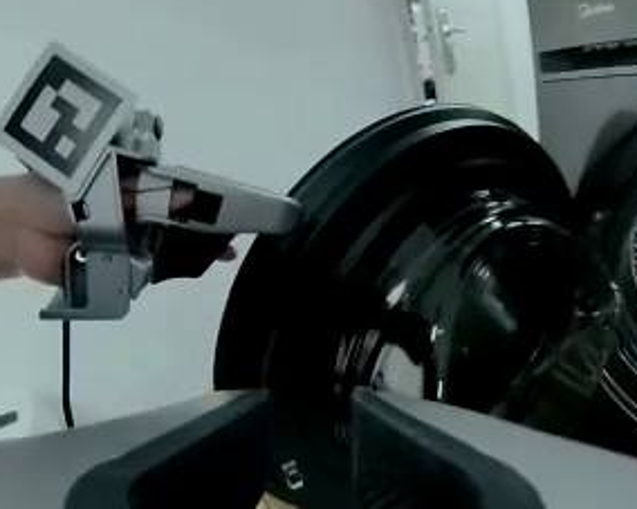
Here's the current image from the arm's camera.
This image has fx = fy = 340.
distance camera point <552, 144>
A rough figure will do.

0.41 metres

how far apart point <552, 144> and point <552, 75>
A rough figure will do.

0.10 metres

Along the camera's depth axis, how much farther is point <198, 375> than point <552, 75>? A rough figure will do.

0.84 metres

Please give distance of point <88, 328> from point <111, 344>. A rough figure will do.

0.09 metres

